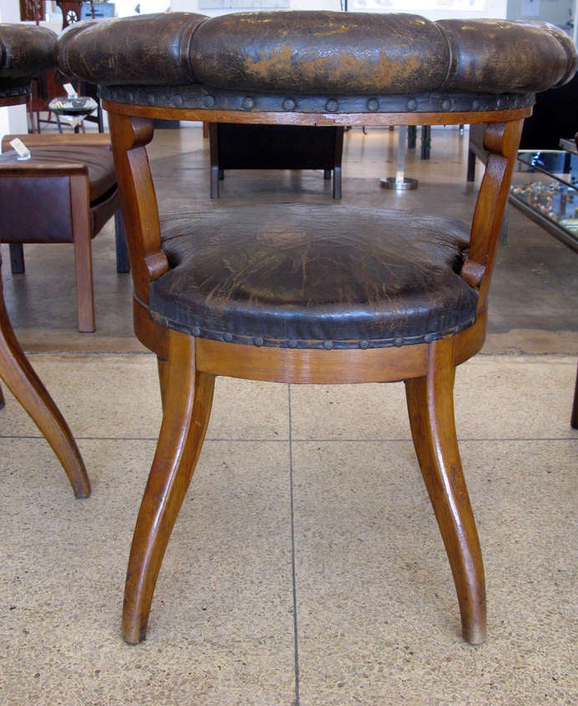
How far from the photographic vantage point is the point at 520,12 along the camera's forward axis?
32.4ft

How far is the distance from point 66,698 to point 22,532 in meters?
0.45

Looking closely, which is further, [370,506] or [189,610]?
[370,506]

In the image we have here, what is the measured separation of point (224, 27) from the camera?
932 mm

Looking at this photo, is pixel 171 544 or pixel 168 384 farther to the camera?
pixel 171 544

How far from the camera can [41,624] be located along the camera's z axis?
127 cm

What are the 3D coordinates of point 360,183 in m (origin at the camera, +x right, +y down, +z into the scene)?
(0.48, -1.14, 5.53)

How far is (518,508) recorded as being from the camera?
1585mm

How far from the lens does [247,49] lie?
0.92m

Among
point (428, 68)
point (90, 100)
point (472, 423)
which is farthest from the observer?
point (90, 100)

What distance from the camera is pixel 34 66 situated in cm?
136

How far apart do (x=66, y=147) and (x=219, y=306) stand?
7.67 feet

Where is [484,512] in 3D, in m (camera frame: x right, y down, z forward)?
(0.37, 0.30, 1.57)

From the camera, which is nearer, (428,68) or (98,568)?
(428,68)

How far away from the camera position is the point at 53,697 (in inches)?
44.3

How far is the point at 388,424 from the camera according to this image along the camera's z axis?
6.35 ft

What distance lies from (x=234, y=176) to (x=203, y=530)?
4640 mm

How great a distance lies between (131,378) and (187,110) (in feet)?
4.19

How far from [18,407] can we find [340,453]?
2.60 feet

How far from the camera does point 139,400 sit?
2070mm

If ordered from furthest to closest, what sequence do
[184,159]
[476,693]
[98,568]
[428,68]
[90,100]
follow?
1. [184,159]
2. [90,100]
3. [98,568]
4. [476,693]
5. [428,68]

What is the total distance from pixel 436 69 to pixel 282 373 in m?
0.43

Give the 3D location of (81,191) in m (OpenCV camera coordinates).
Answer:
(-0.65, -0.51, 2.60)
